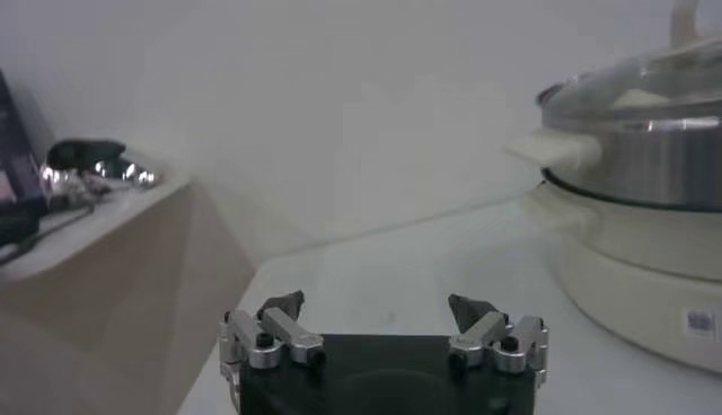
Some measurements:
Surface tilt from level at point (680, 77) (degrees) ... 79
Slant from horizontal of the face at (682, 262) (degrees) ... 87
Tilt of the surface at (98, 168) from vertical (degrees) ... 3
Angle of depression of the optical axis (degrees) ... 20
